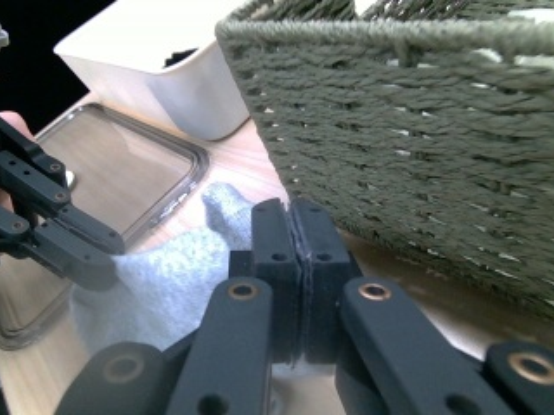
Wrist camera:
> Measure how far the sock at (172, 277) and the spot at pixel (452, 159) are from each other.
0.123 m
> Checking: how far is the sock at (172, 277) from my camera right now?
0.168 m
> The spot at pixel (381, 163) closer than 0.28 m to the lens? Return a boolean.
true
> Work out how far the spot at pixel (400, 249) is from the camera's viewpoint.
0.188 m
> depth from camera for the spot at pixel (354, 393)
0.067 m
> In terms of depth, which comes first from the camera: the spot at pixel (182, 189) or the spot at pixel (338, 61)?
the spot at pixel (338, 61)
